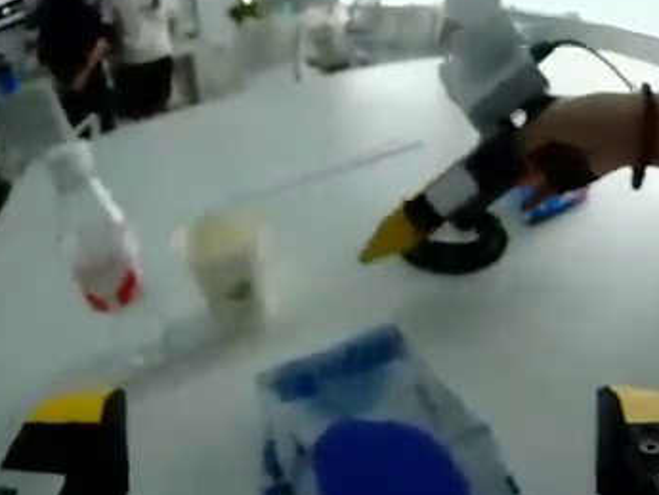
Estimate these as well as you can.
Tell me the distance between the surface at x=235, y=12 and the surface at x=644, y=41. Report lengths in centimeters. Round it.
Just about 310 cm.
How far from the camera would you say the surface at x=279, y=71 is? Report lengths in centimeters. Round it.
Approximately 212 cm.
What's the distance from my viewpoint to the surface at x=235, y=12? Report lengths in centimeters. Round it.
Around 302 cm.
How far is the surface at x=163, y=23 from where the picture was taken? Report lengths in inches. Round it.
Approximately 84 in.
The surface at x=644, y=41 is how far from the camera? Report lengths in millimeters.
I'd say 1448 mm.
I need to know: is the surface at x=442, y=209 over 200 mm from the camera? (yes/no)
yes
